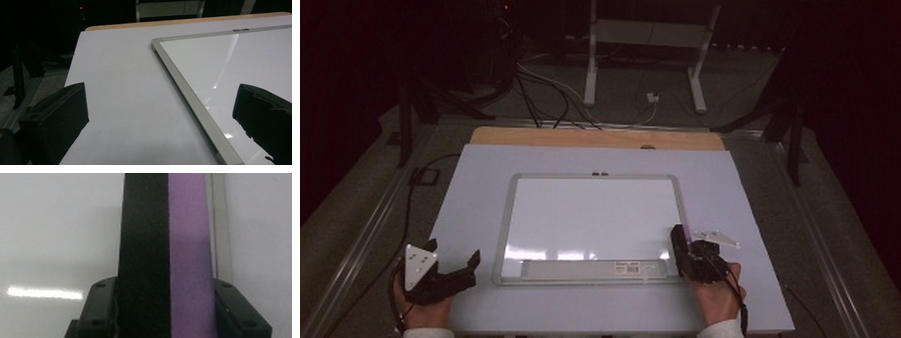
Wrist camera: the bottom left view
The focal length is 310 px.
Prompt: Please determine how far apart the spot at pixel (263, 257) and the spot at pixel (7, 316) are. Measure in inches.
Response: 5.1 in.

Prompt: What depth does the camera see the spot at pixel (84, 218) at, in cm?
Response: 16.9 cm.

